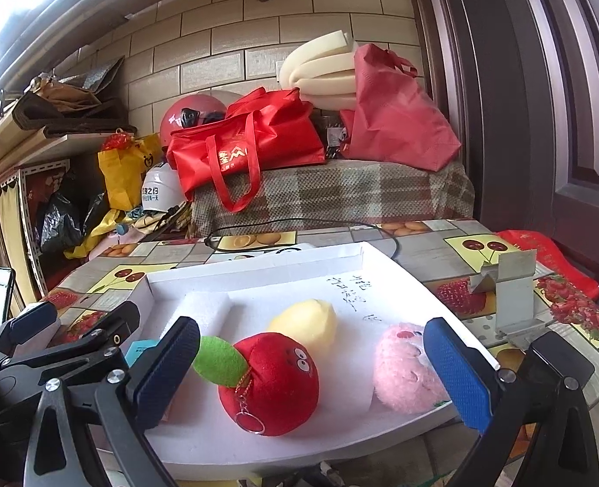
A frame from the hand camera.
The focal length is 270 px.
Q: Distance of the pink plush near (404, 370) relative to the apple plush near (271, 385)?
A: Looks like 0.084 m.
Q: When you look at this photo, can you tell me which of the two, the yellow plush near (308, 325) or the apple plush near (271, 385), is positioned farther away from the camera that took it?
A: The yellow plush is further away.
Q: What's the distance from my viewpoint to the spot at (232, 85)?
A: The camera is 0.854 m from the spot at (232, 85).
